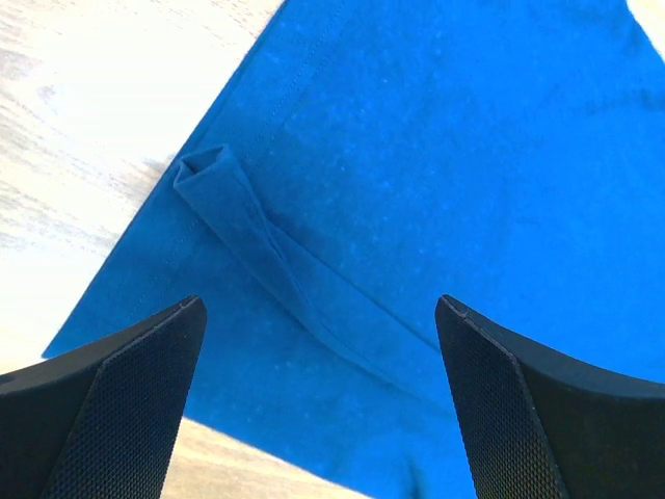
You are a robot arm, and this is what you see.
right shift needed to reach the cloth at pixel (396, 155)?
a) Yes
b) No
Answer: a
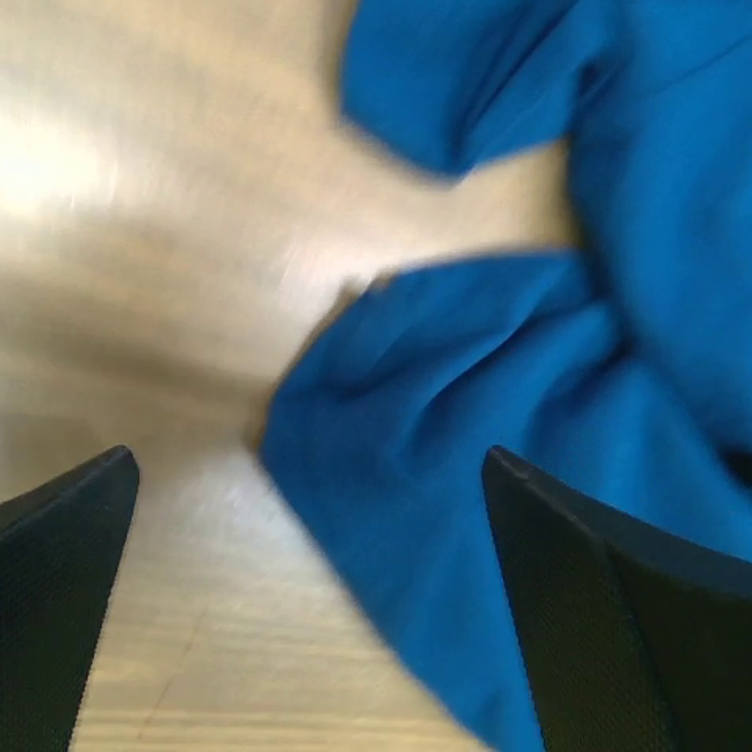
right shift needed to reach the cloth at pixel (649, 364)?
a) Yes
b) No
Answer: a
